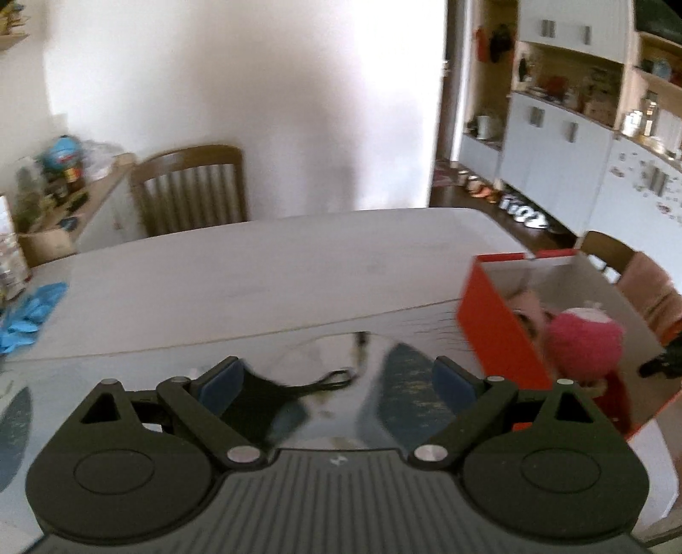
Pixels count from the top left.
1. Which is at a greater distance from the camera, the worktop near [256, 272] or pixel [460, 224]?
pixel [460, 224]
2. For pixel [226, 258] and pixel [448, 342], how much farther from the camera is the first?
roughly 5.4 in
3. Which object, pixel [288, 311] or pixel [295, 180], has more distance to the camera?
pixel [295, 180]
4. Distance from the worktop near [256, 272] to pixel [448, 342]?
roughly 12.4 in
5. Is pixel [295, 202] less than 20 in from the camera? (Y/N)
N
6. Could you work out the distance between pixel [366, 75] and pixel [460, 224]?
roughly 32.4 in
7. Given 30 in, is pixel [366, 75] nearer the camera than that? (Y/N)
N
